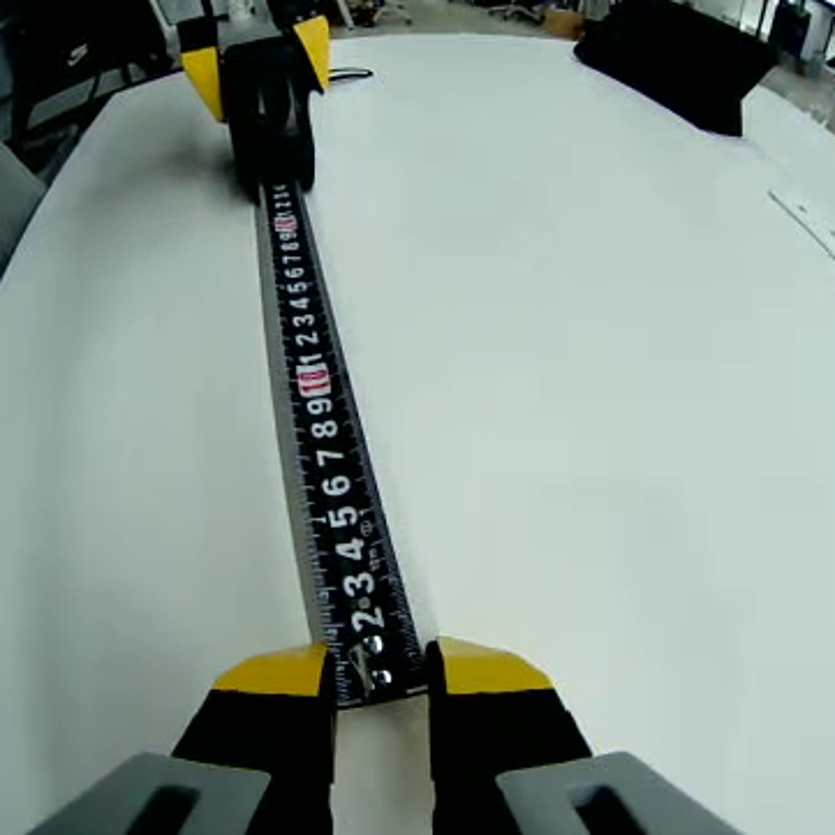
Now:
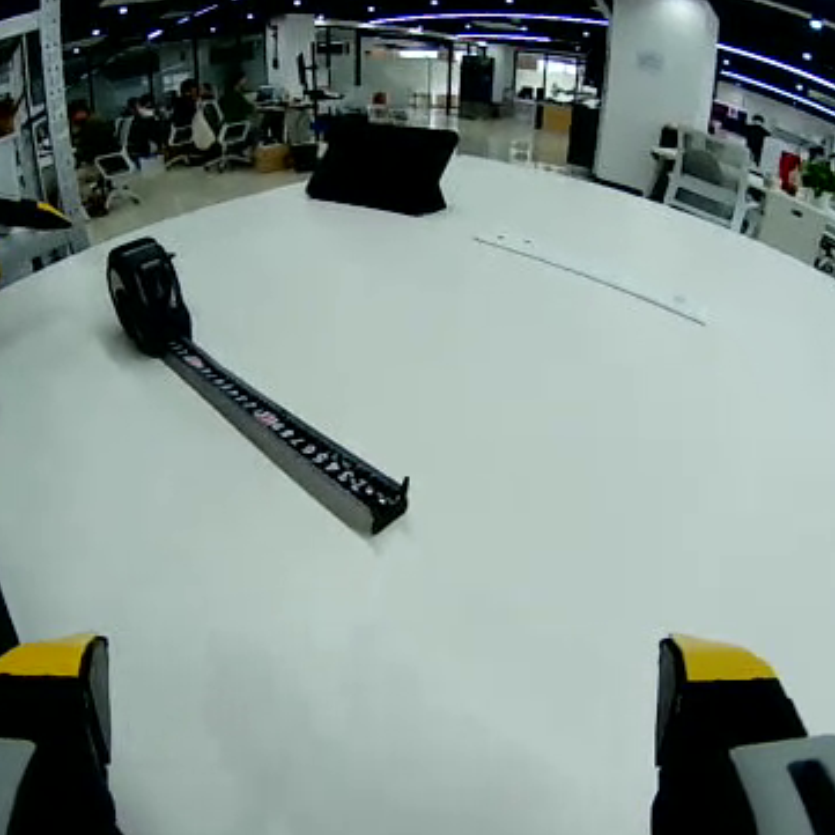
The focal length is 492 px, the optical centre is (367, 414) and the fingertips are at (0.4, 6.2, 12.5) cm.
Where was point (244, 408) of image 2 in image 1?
[294, 340]
